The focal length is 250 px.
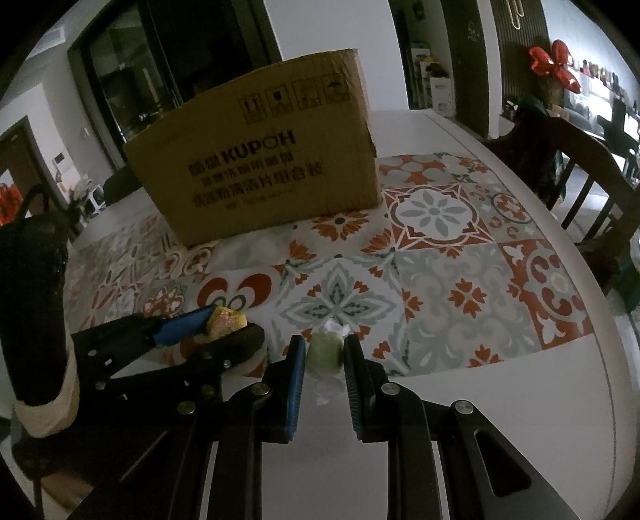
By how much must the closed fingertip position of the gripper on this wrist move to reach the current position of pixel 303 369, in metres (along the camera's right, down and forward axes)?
(-0.010, 0.004, -0.029)

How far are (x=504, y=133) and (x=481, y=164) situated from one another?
2.13m

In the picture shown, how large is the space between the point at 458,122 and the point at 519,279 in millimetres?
3336

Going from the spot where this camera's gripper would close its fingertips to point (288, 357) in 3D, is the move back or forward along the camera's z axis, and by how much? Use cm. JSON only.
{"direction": "back", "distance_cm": 3.0}

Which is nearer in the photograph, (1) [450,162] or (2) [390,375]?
(2) [390,375]

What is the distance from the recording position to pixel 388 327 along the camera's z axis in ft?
0.48

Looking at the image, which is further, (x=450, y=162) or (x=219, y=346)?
(x=450, y=162)

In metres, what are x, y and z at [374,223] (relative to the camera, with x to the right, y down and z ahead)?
(0.045, -0.046, 0.213)

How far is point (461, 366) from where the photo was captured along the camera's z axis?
117 millimetres

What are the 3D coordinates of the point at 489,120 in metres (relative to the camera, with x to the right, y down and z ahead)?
(1.663, -1.561, 1.700)

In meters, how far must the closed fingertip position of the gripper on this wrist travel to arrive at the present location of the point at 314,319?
0.04

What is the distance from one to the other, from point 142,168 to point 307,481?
0.921ft

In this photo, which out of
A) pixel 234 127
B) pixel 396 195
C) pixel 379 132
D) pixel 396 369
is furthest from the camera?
pixel 379 132

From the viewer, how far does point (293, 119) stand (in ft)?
0.52

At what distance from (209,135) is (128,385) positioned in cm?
18.4

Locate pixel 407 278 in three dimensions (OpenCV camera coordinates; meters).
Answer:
(0.059, 0.002, 0.166)

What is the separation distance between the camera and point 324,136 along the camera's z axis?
170mm

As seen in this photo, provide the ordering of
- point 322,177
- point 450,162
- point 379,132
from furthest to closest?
point 379,132
point 450,162
point 322,177

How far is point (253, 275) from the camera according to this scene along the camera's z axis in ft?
0.67

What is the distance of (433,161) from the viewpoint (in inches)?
10.65

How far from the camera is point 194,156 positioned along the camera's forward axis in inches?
6.85

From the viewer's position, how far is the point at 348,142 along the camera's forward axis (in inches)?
6.84

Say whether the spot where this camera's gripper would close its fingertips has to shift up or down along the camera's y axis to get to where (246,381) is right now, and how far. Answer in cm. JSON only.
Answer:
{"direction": "down", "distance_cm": 3.1}

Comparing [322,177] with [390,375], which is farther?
[322,177]

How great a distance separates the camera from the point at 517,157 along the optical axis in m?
0.35

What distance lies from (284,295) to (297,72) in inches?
6.54

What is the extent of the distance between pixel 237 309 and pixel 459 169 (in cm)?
28.8
